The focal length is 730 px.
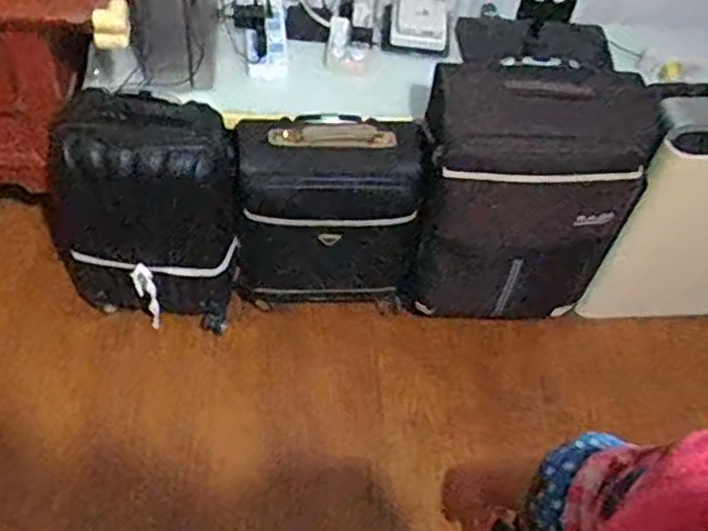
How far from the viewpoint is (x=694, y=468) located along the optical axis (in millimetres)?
314

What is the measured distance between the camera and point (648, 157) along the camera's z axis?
1480mm

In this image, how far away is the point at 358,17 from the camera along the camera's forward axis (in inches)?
81.24

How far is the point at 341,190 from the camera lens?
1.637m

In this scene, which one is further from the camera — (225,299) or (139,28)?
(225,299)

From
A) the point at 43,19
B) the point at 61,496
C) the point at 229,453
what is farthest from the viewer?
the point at 229,453

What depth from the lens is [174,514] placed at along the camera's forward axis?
1.646 m

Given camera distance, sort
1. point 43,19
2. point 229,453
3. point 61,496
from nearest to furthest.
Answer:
point 43,19, point 61,496, point 229,453

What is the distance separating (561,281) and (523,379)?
26.7cm

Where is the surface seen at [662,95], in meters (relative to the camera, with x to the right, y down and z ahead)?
(0.595, -0.329, 1.445)

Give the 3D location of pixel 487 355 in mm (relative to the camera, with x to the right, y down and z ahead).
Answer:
(338, 228, 1880)

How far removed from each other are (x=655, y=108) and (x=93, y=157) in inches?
44.67

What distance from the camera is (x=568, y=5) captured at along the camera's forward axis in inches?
75.90

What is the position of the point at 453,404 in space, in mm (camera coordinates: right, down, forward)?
(250, 352, 1865)

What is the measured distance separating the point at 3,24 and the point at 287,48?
674 millimetres

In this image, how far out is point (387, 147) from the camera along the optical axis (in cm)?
156.1

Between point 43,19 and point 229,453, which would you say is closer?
point 43,19

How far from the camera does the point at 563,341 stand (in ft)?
6.301

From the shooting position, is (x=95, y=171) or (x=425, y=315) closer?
(x=95, y=171)

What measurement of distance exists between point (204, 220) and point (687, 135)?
1.040 m

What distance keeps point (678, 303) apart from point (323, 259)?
3.188 ft

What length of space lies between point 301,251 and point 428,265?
310 mm

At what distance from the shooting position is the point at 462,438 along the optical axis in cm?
186.6
